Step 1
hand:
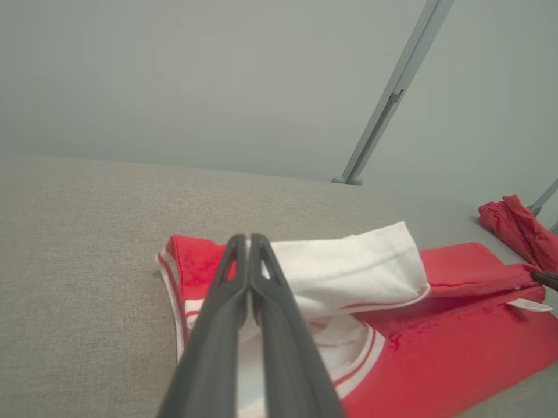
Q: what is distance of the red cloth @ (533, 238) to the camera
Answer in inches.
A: 18.2 inches
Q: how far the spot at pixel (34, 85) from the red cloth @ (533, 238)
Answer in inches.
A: 34.9 inches
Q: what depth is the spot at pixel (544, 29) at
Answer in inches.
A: 30.5 inches
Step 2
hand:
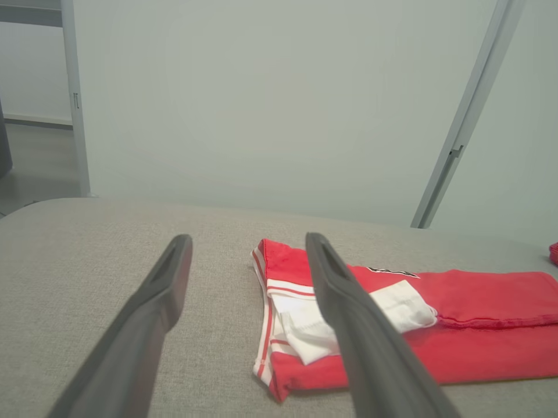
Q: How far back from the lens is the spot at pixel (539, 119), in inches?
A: 32.6 inches
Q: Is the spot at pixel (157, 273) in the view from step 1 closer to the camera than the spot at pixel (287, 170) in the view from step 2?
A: Yes
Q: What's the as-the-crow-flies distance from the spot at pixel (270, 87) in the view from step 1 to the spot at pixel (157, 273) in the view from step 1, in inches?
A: 21.1 inches
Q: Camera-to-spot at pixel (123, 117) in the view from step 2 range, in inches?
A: 27.0 inches
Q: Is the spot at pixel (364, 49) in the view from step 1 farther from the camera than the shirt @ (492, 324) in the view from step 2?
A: Yes
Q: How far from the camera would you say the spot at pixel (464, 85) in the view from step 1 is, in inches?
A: 32.0 inches
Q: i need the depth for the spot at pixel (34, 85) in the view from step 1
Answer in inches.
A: 19.0 inches
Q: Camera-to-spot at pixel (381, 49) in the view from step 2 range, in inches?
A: 27.9 inches
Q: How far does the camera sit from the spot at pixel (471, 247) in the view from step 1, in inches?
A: 16.0 inches
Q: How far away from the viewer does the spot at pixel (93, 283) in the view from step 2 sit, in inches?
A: 10.6 inches
